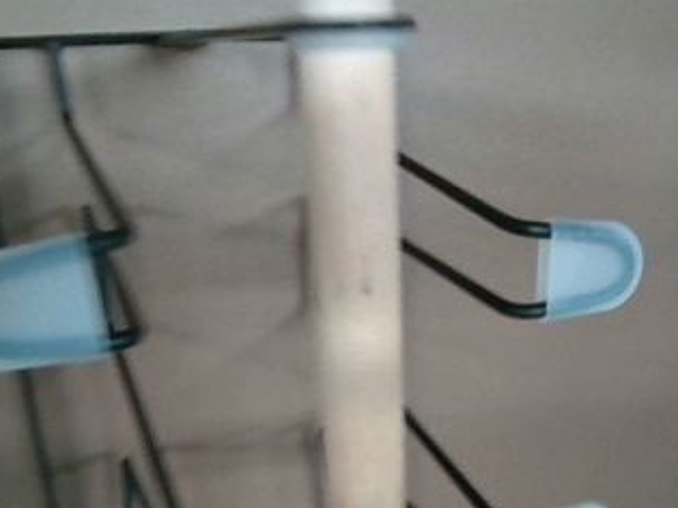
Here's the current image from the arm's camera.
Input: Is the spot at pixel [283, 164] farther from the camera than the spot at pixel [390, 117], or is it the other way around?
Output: spot at pixel [283, 164]
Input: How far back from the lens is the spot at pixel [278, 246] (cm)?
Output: 30.6
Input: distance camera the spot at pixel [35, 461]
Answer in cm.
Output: 29.8
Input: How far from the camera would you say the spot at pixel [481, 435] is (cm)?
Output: 34.5
